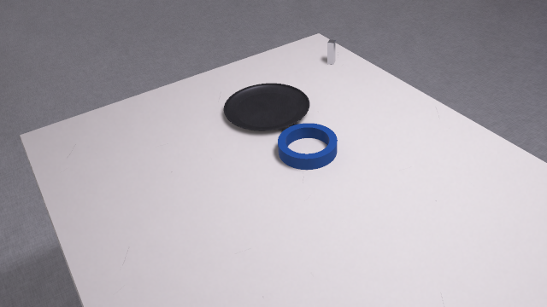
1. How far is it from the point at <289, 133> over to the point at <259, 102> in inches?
6.0 inches
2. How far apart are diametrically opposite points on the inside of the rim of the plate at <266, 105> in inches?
6.4 inches
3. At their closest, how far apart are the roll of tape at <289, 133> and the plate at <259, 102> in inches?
0.7 inches
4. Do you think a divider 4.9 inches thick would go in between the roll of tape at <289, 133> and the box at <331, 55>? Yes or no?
yes
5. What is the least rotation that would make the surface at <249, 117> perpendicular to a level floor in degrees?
90 degrees
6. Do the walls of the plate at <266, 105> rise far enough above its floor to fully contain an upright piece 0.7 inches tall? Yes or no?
no
